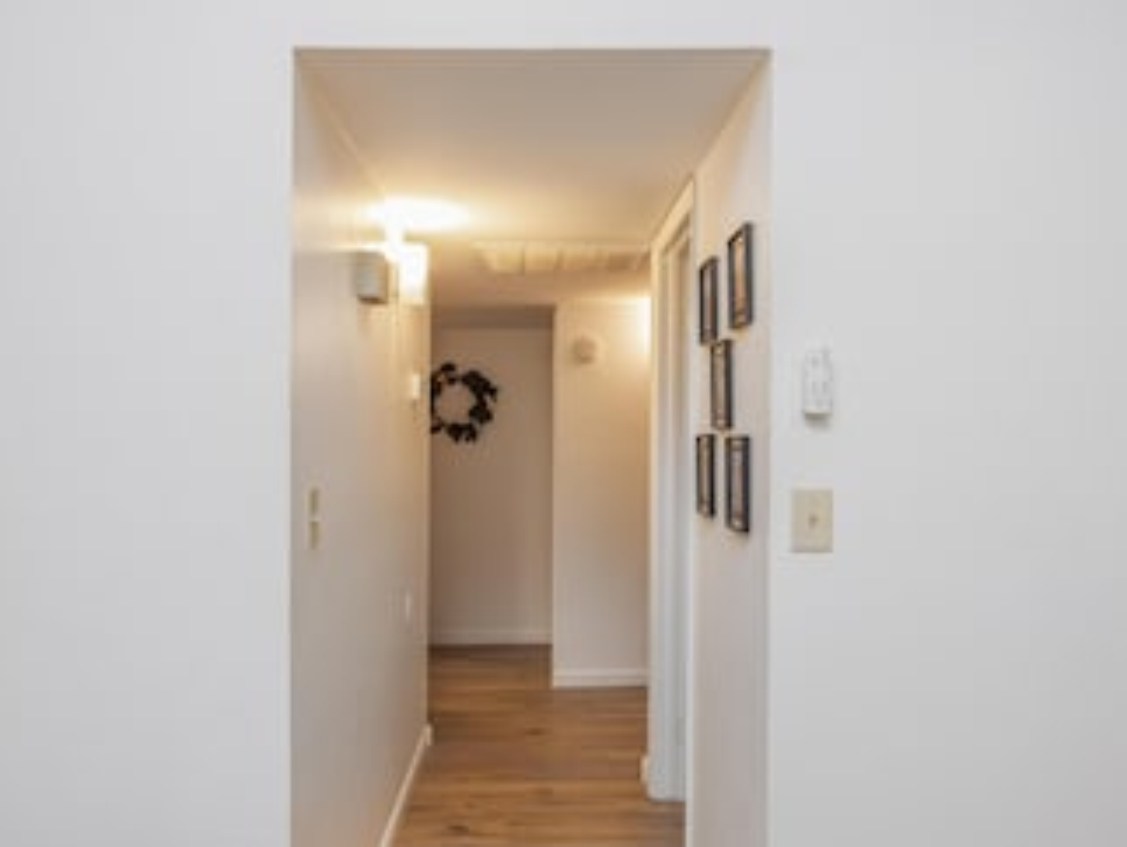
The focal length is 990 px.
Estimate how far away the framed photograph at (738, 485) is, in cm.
204.1
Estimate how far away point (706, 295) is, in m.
2.42
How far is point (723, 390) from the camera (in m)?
2.22
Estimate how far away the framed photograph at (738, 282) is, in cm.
200.4
